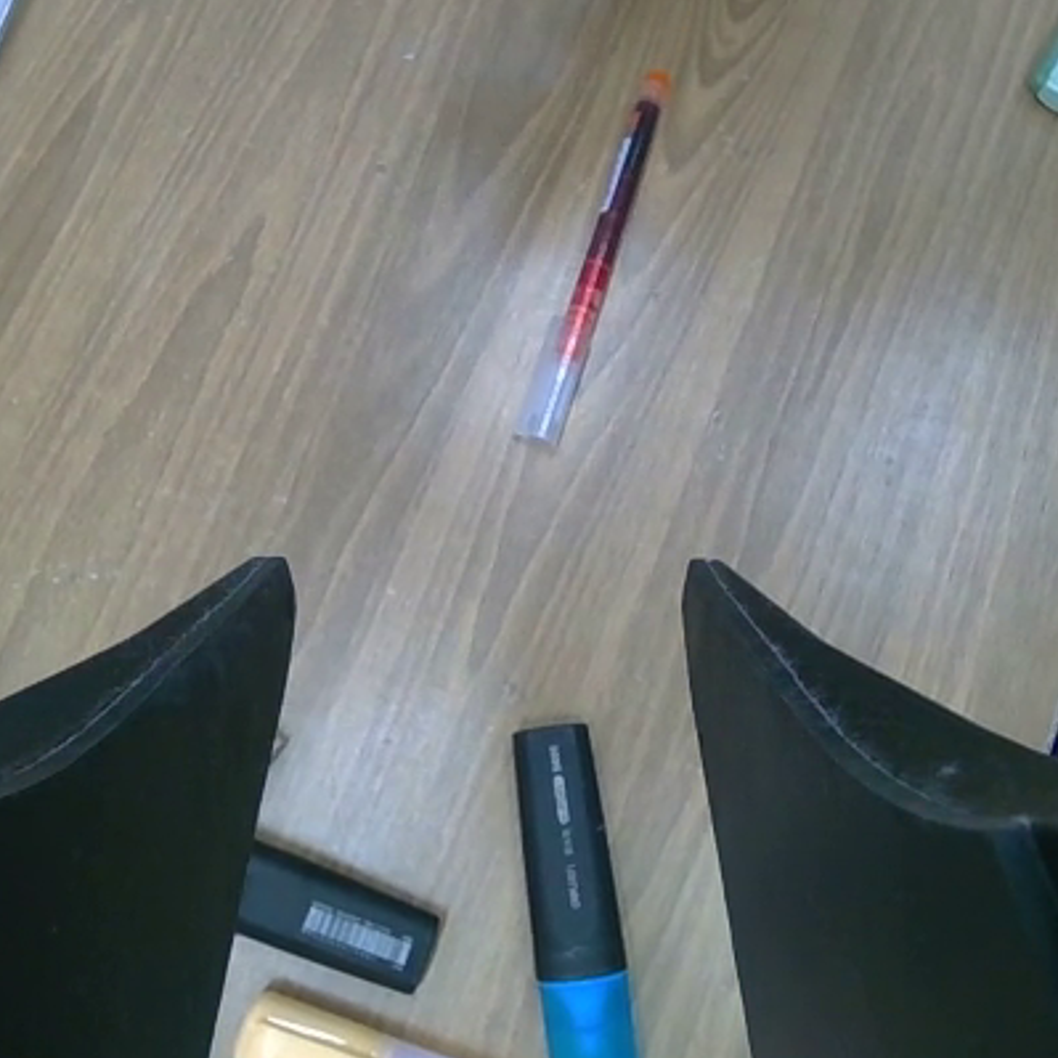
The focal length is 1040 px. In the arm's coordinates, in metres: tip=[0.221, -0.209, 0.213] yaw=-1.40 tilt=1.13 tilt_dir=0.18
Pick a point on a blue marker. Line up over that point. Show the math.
Blue marker: pixel (579, 955)
Where the gripper would land: (533, 660)
Gap right in the picture ≈ 0.013 m
Gap up in the picture ≈ -0.087 m
Picture right, in the arm's axes = (cos(yaw), sin(yaw)) = (cos(-1.40), sin(-1.40)) = (0.170, -0.985)
Picture up, in the arm's axes = (-sin(yaw), cos(yaw)) = (0.985, 0.170)
Move = gap right * picture right + gap up * picture up = 0.013 * (0.170, -0.985) + (-0.087) * (0.985, 0.170) = (-0.083, -0.028) m
New position = tip + move = (0.221, -0.209) + (-0.083, -0.028) = (0.138, -0.237) m
Distance to move = sqrt((-0.083)^2 + (-0.028)^2) = 0.088 m
Lined up to begin with (within 0.02 m)? 0.088 >= 0.02, so no
